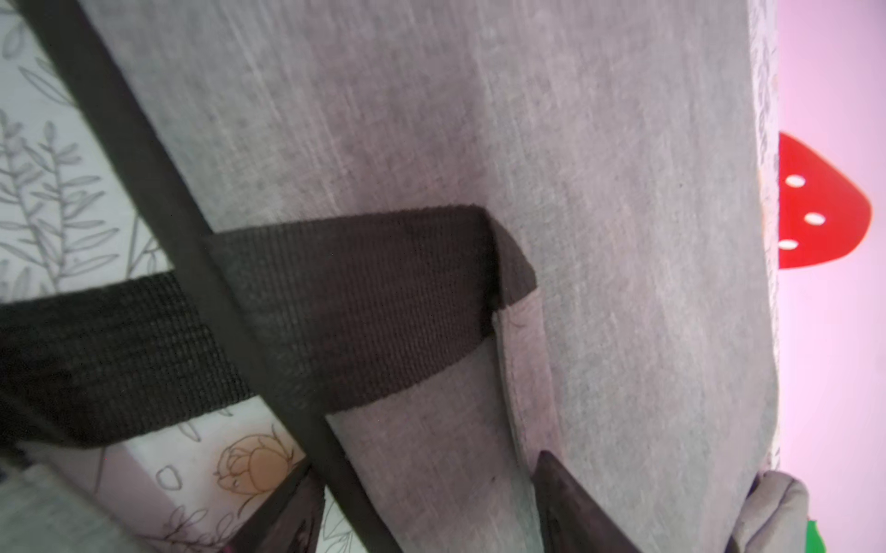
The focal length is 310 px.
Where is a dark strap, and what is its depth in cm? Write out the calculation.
Pixel: (115, 365)
Endpoints: (101, 288), (131, 436)
Span in pixels = √((131 - 101)² + (436 - 288)²) = 151 px
Physical span ≈ 3.4 cm
Depth = focal length × physical span / span in pixels = 310 × 3.4 / 151 = 7.0 cm
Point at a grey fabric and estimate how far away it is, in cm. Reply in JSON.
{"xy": [570, 114], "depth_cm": 11.1}
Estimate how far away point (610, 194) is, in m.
0.125
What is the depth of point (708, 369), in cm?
19.7
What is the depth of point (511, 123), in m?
0.098
